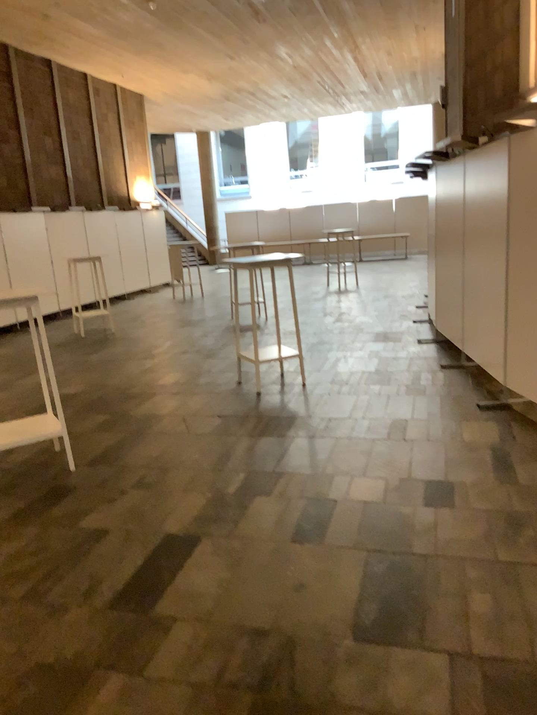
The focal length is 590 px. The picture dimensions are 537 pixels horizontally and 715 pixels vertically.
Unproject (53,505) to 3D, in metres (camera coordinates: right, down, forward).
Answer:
(-1.25, 0.91, 3.47)

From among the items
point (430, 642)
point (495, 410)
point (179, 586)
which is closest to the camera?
point (430, 642)

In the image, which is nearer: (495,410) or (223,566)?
(223,566)

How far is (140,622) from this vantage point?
7.72 ft

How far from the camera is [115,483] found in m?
3.71

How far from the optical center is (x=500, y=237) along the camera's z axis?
14.4 ft

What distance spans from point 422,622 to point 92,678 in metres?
1.21

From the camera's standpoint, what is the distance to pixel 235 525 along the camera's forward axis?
3.07 m

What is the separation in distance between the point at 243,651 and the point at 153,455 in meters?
2.12

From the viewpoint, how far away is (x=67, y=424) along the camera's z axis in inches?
188

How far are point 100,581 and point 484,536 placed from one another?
177 centimetres

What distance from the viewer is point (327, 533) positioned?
9.57ft

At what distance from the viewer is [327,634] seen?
220 cm

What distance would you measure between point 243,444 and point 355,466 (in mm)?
885

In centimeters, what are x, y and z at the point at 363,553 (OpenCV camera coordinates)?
(44, 93, 272)

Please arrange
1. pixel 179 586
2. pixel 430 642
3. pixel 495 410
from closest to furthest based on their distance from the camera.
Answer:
pixel 430 642 → pixel 179 586 → pixel 495 410

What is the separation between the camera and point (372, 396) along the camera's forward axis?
16.2 feet

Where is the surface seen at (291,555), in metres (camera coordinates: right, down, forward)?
(0.11, 0.95, 2.74)

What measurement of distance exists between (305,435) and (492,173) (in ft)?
7.95

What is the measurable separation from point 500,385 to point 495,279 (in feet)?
2.70

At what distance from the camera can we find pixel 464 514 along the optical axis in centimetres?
301
